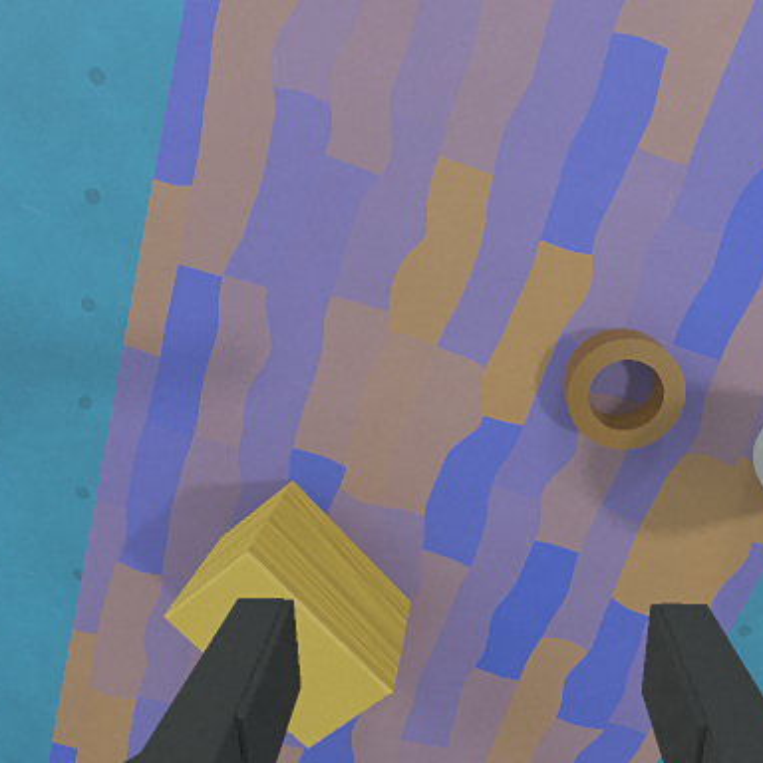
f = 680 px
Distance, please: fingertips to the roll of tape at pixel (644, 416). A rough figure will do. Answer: 19 centimeters
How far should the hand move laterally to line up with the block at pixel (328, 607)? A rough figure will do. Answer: 6 centimeters left
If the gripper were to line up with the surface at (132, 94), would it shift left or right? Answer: left
